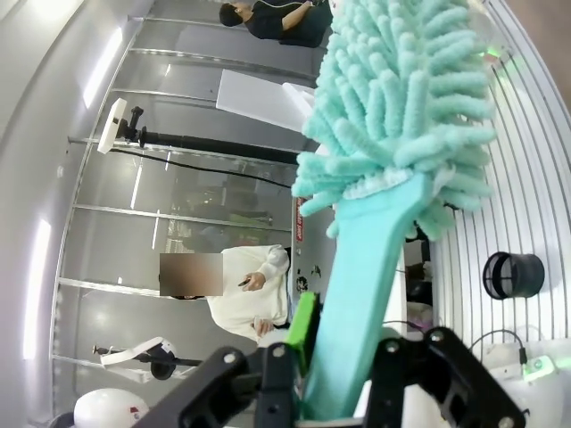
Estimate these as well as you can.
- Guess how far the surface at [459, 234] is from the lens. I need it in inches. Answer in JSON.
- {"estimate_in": 25}
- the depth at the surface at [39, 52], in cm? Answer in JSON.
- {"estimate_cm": 143}
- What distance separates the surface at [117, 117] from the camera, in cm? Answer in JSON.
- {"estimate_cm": 37}
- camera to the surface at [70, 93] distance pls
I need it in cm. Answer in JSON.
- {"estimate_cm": 206}
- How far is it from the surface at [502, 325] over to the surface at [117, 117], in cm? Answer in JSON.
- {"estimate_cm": 71}
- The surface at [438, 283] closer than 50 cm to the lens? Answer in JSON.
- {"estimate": false}
